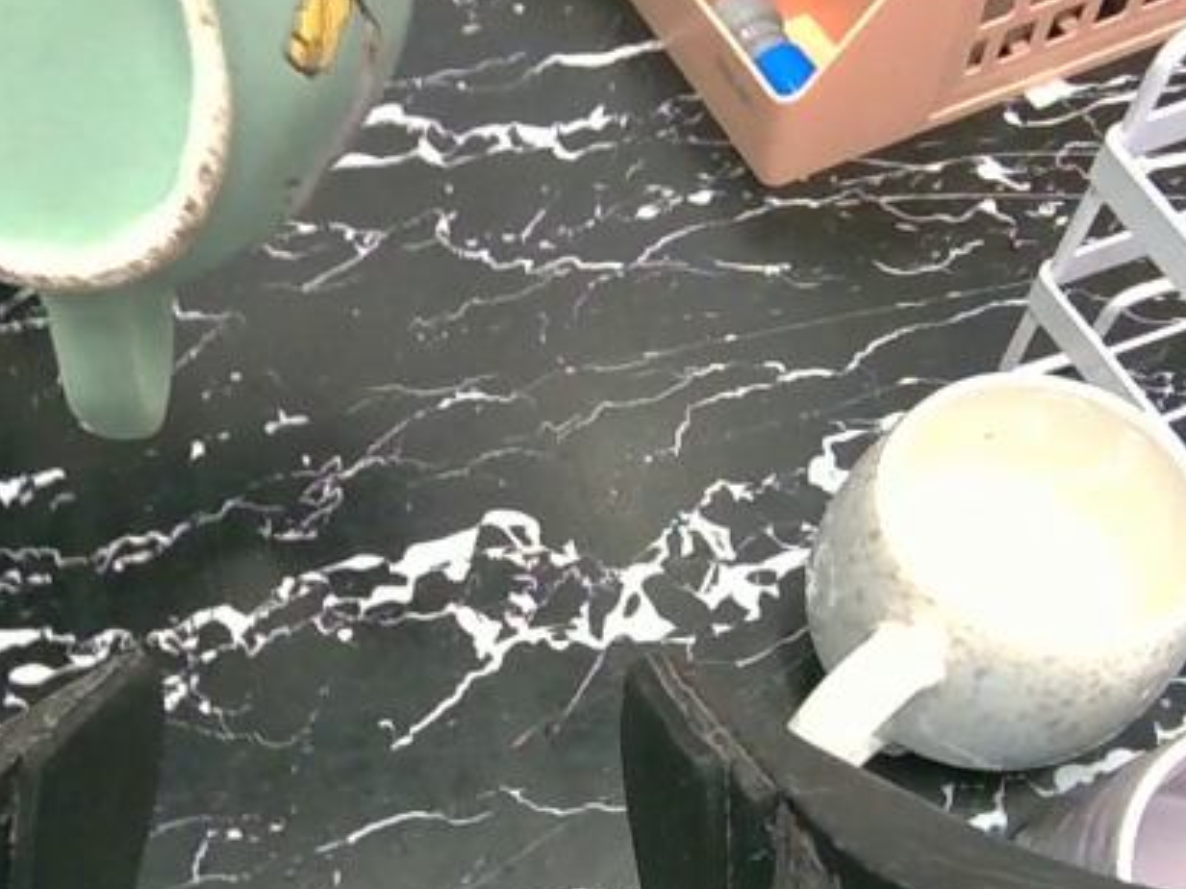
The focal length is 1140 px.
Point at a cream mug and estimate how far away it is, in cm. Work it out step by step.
Location: (1017, 564)
Opposite edges: (890, 432), (1144, 712)
Size in pixels = √((1144 − 890)² + (712 − 432)²) = 378 px
Physical size ≈ 9.1 cm
Distance from the camera = focal length × physical size ÷ size in pixels = 1140 × 9.1 ÷ 378 = 27.4 cm
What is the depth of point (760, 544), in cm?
37.2
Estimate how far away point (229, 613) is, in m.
0.388
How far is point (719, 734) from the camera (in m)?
0.110
